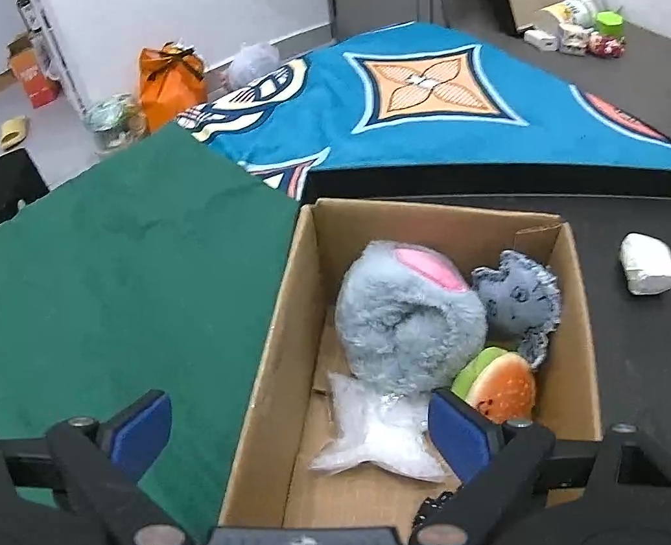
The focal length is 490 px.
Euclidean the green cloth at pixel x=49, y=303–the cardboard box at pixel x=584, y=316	43 centimeters
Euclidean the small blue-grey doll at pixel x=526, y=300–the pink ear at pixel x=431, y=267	6 centimeters
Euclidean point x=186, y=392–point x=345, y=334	13 centimeters
